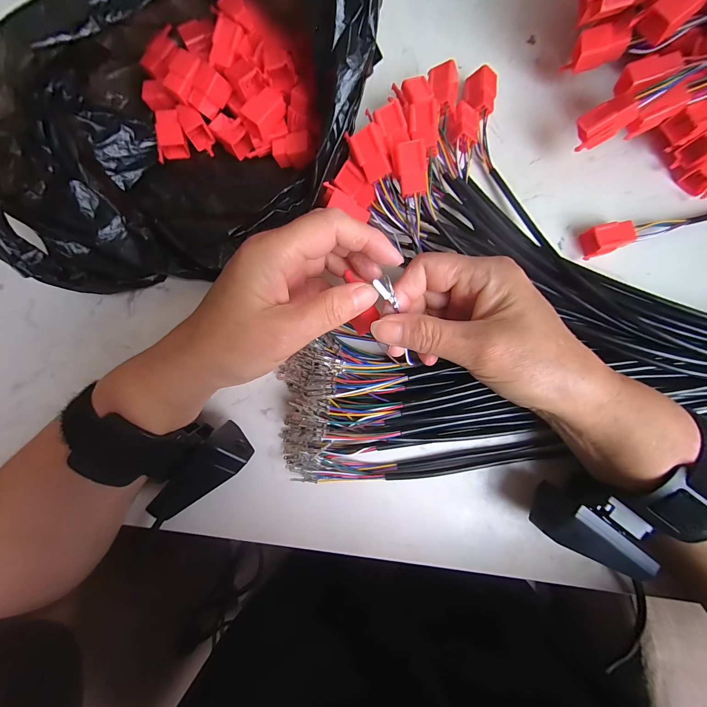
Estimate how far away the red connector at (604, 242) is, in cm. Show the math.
Edge pixels: (578, 246), (636, 229)
Physical size ~ 4.5 cm
Size in pixels = sqrt((636 - 578)**2 + (246 - 229)**2) = 60 px
Focal length ~ 310 px
Distance from the camera = focal length * physical size / size in pixels = 310 * 4.5 / 60 = 23.2 cm
